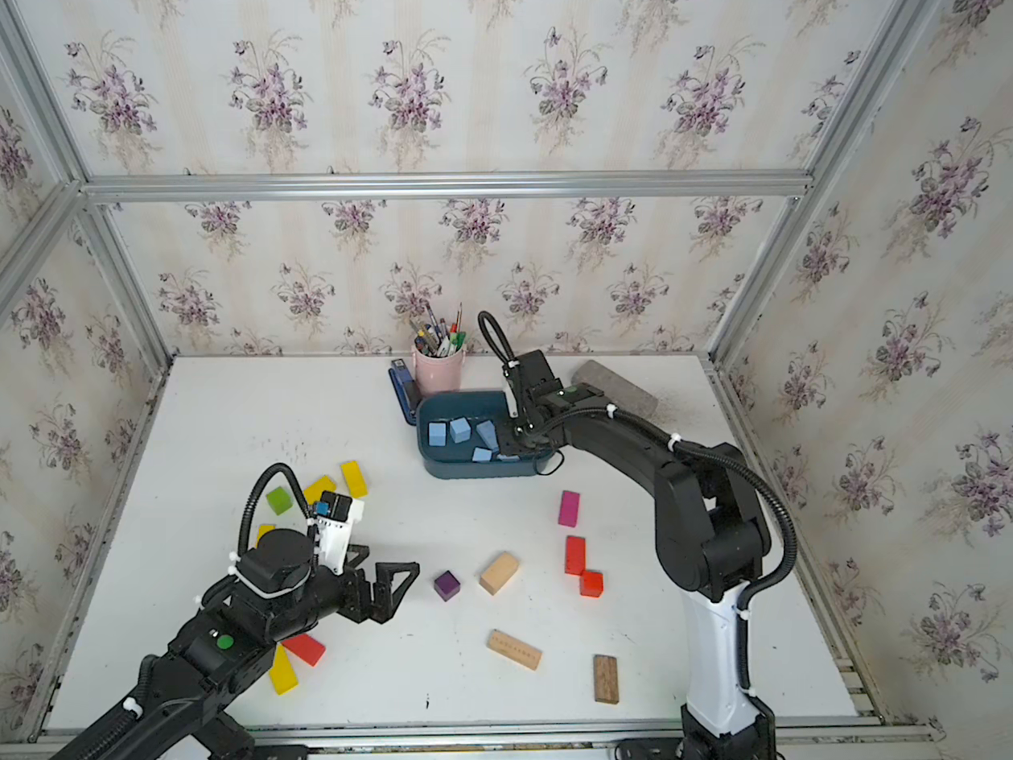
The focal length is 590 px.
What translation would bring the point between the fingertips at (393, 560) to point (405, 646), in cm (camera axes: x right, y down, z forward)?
1.3, 14.7, 8.9
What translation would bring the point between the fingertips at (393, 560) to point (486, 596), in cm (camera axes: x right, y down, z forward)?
13.6, 8.9, 13.2
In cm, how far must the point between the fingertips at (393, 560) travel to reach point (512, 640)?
23.9
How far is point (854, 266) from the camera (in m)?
0.922
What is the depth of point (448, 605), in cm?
89.3
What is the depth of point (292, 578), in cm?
58.9
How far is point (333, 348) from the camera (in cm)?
125.0
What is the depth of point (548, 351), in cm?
126.1
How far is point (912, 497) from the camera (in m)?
0.822
